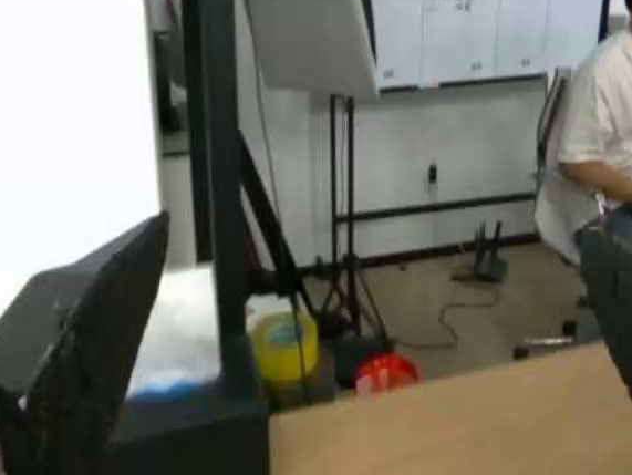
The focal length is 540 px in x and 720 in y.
Quick one: depth of the spot at (582, 104), in metres? 1.92
Camera distance of the spot at (310, 52), in metres? 1.66
What's the distance between the spot at (582, 141) and the spot at (310, 52), in metres? 1.04
